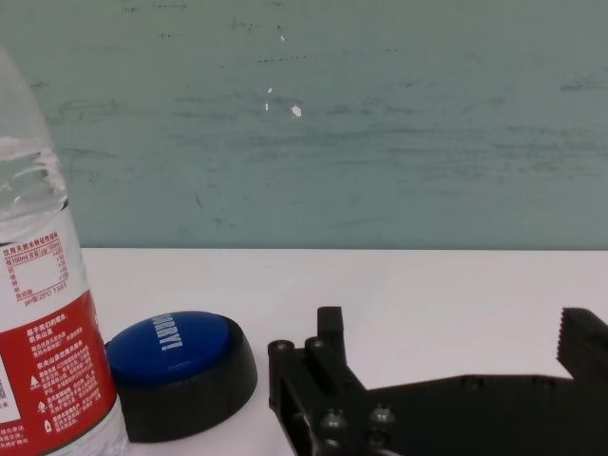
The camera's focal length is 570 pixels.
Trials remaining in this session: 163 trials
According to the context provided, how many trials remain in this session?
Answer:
163 trials
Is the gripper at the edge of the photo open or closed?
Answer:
It is open.
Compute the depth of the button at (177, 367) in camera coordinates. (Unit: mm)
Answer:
Roughly 281 mm.
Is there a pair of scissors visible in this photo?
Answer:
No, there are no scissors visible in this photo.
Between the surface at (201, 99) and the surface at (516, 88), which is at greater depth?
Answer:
The surface at (201, 99).
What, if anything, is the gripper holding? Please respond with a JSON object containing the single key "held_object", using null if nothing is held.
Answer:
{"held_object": null}
